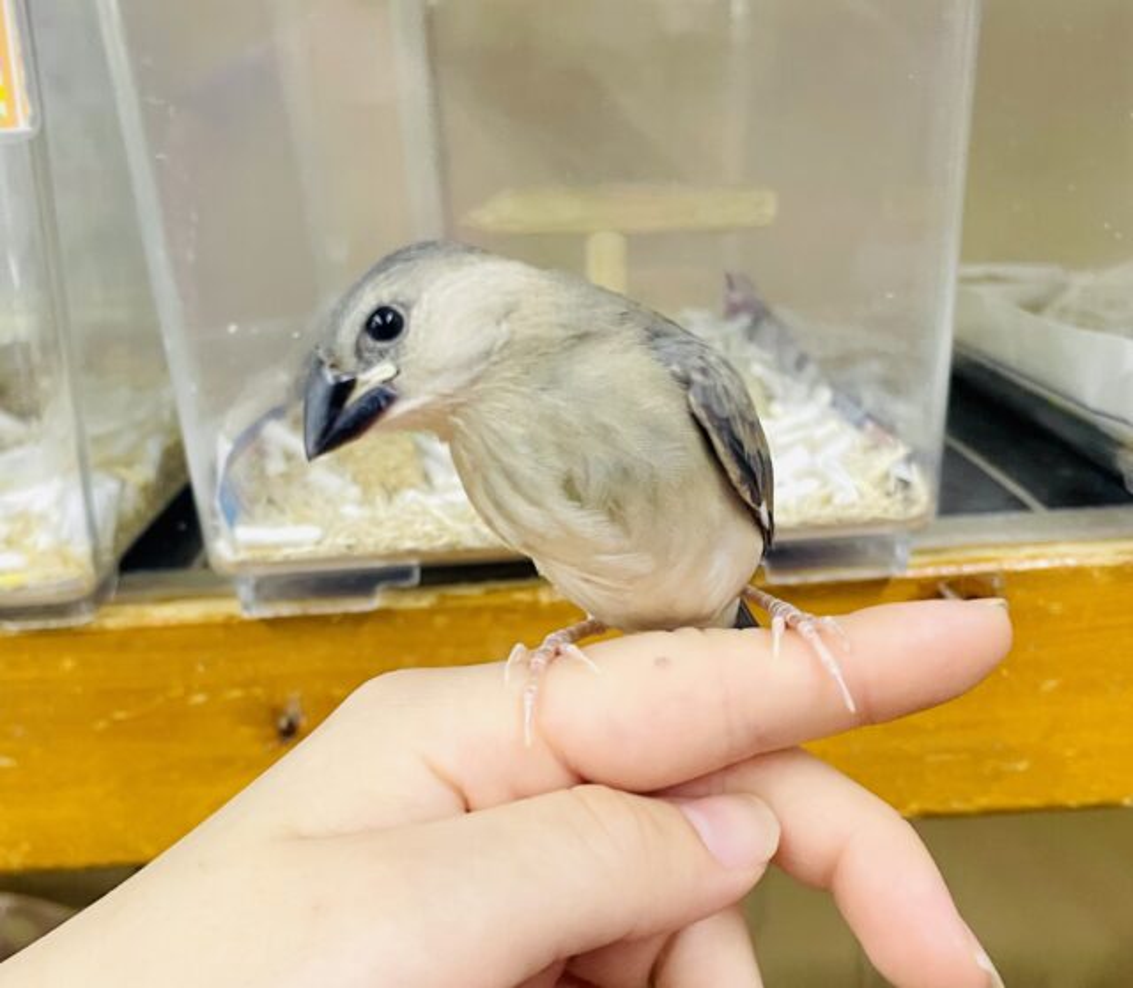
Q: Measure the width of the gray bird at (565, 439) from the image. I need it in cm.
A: 4.4
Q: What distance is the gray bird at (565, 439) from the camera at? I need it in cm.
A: 20.3
